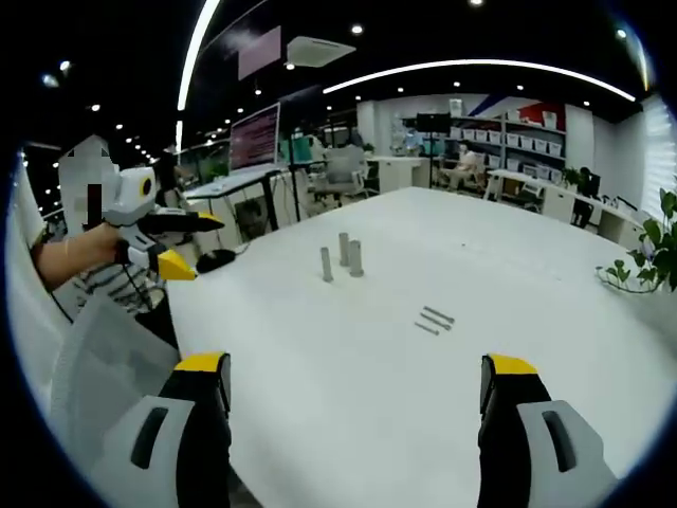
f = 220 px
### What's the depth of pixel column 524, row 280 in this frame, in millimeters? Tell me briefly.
343 mm from the camera.

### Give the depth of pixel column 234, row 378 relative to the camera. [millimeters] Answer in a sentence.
I'd estimate 218 mm.

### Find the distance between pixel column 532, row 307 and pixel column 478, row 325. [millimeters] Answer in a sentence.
They're about 125 mm apart.

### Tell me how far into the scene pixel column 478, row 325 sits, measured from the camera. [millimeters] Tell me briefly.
Somewhere near 270 mm.

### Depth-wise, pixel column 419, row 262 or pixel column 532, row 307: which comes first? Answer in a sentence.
Pixel column 532, row 307 is nearer the lens.

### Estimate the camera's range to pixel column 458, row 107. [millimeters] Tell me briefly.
Around 3846 mm.

